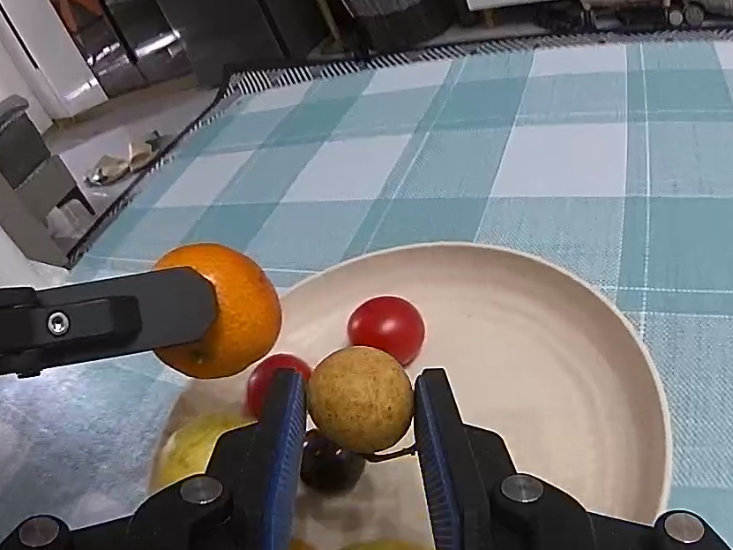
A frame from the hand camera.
Which object, the small tan round fruit at 358,391 or the plate, has more distance to the camera?
the plate
Tell me the width of the small tan round fruit at 358,391 in the real world.
27 millimetres
Quick check: how far is the plate at 544,363 from the small tan round fruit at 358,391?
116 millimetres
